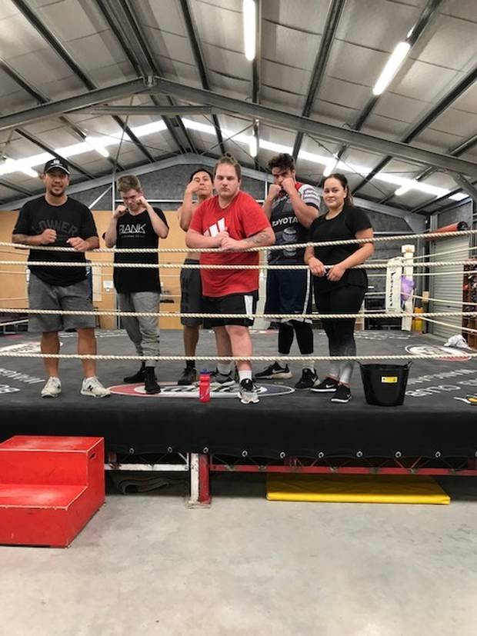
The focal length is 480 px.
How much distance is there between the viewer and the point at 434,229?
11.5 meters

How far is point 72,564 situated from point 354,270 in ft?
5.95

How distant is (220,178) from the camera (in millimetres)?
2396

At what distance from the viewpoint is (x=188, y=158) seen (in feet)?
40.9

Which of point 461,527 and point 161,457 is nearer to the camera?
point 461,527

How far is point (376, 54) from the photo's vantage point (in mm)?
5617

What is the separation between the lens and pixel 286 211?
2.91m

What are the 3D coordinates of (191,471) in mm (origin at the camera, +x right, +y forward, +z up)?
(-227, 2338, -751)

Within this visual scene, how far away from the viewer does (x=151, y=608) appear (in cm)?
153

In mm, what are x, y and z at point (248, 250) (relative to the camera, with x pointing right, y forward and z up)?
(50, 2318, 328)

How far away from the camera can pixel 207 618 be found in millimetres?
1486

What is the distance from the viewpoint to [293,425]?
228 centimetres

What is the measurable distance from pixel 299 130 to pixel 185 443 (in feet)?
22.3

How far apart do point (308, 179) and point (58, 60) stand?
674cm

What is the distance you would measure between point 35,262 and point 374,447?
74.0 inches

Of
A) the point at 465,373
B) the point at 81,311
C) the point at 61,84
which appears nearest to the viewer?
the point at 81,311

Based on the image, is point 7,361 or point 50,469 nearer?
point 50,469

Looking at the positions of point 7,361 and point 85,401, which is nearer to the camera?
point 85,401

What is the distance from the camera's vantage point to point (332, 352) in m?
2.62

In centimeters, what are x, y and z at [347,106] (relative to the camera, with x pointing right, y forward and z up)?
(165, 724, 320)

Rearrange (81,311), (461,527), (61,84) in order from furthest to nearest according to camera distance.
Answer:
(61,84) > (81,311) > (461,527)

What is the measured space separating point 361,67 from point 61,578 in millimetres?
6323

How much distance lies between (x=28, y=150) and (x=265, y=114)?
5.05 meters
